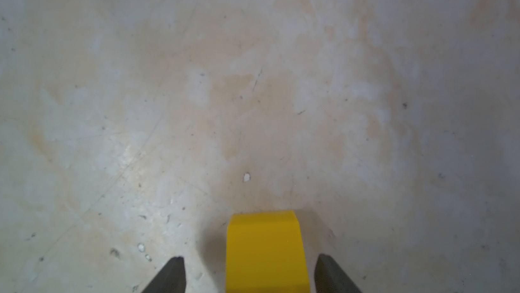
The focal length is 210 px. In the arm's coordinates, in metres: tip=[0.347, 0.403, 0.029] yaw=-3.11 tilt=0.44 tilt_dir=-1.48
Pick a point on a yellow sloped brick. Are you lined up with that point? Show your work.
Yellow sloped brick: pixel (266, 253)
Going straight down, the gripper lands at: (253, 258)
Gap right in the picture ≈ 0.006 m
Gap up in the picture ≈ 0.008 m
Picture right, in the arm's axes = (cos(yaw), sin(yaw)) = (cos(-3.11), sin(-3.11)) = (-1.000, -0.032)
Picture up, in the arm's axes = (-sin(yaw), cos(yaw)) = (0.032, -1.000)
Move = gap right × picture right + gap up × picture up = 0.006 × (-1.000, -0.032) + 0.008 × (0.032, -1.000) = (-0.006, -0.008) m
Goal = tip + move = (0.347, 0.403) + (-0.006, -0.008) = (0.341, 0.395) m
Distance to move = √((-0.006)² + (-0.008)²) = 0.010 m
Lined up (within 0.02 m)? 0.010 < 0.02, so yes
